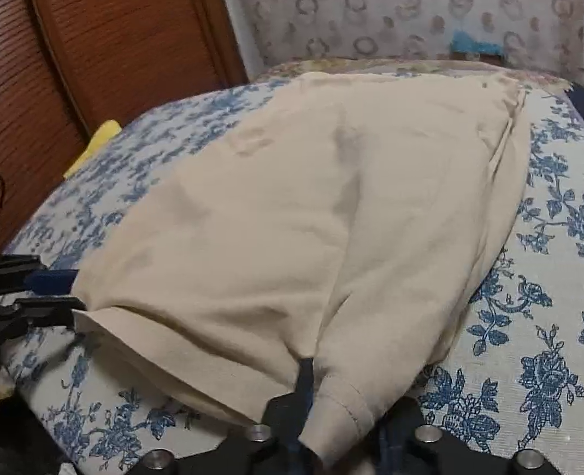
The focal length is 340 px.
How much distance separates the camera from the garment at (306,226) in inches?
about 6.7 inches
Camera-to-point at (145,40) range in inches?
about 39.1 inches
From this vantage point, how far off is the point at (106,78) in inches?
about 35.2 inches
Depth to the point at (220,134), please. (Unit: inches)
about 13.9 inches
